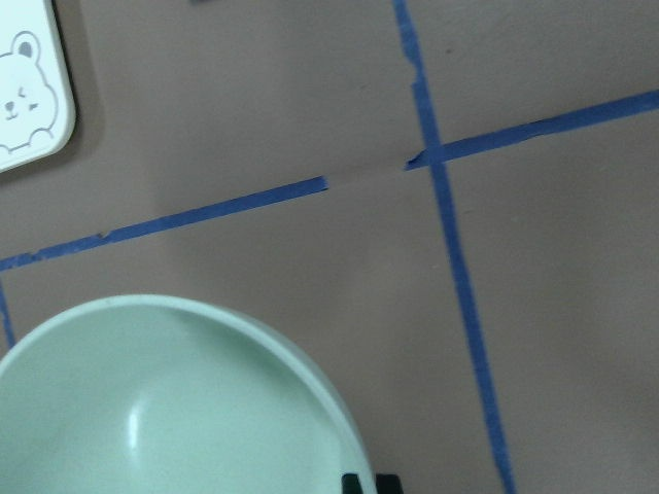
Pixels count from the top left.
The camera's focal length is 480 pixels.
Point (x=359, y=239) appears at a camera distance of 310 millimetres.
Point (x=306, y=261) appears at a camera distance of 324 millimetres.
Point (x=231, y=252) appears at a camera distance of 343 millimetres.
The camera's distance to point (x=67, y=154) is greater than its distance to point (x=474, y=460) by 81 millimetres.
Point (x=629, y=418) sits 270 millimetres from the camera.
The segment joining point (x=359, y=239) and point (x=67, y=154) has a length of 251 millimetres.
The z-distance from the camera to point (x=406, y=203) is 298 millimetres.
